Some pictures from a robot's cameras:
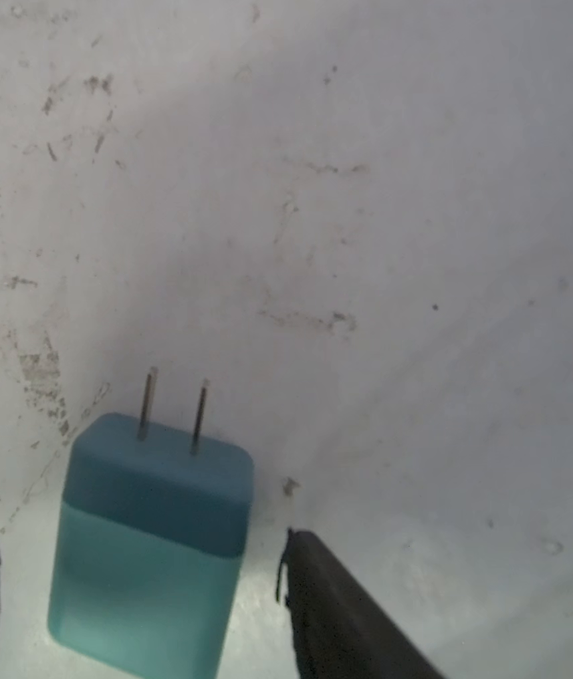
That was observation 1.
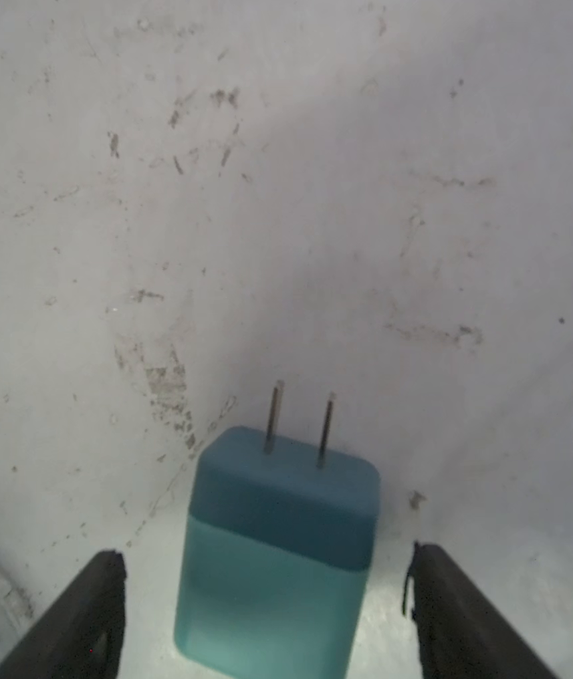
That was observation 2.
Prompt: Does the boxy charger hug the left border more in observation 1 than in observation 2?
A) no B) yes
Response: B)

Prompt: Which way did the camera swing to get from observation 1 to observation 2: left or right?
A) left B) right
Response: A)

